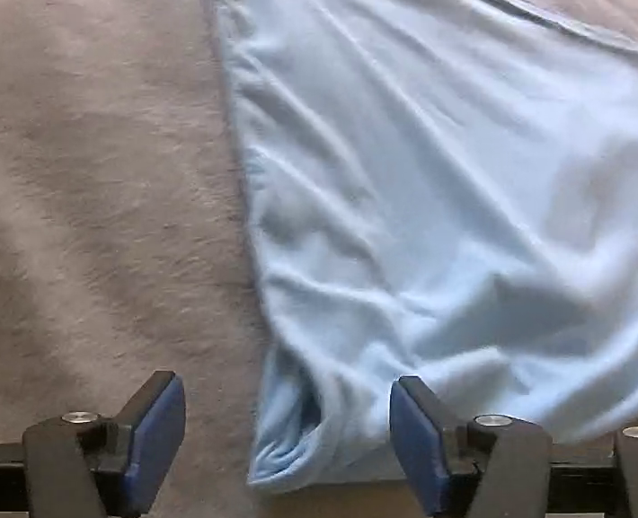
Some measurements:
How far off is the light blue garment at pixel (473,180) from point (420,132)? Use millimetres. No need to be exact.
about 32 mm
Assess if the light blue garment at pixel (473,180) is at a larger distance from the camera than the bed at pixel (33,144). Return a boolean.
true
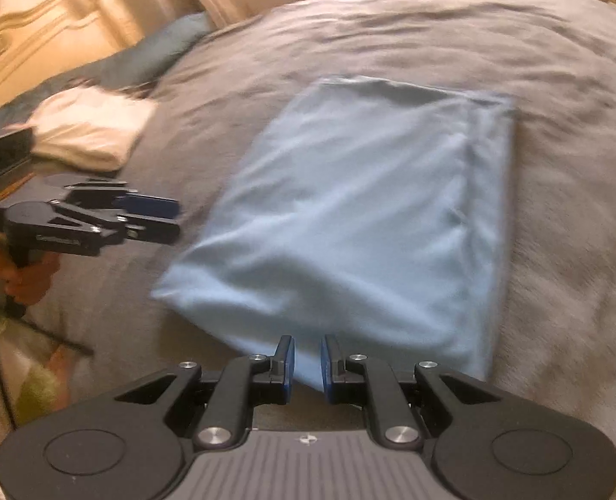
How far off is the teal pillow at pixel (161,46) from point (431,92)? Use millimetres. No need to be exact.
about 1091 mm
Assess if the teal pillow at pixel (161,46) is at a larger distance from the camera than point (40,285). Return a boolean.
true
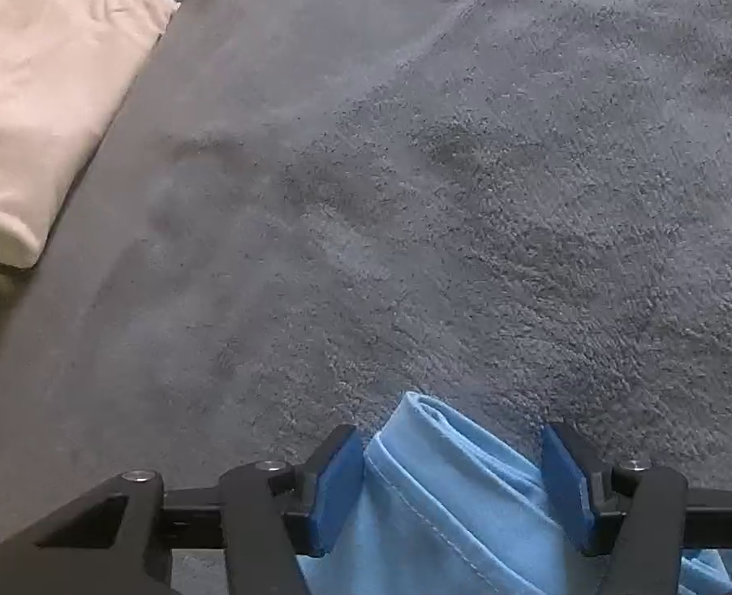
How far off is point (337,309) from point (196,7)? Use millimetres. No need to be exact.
about 399 mm
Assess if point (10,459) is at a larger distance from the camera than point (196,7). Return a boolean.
false
